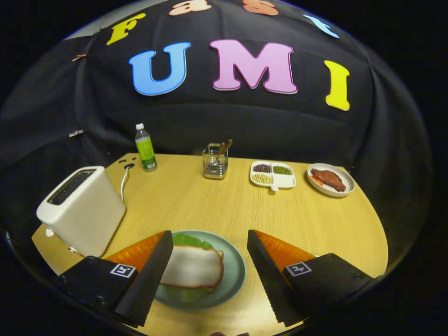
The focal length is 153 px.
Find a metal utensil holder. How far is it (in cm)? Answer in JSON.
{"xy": [215, 162], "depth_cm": 50.7}
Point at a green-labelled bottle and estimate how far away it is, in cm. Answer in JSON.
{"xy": [145, 148], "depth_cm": 54.1}
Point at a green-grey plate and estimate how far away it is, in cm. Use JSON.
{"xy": [233, 273], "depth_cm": 21.2}
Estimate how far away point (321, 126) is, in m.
0.538
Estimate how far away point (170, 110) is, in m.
0.629
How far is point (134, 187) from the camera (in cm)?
49.3
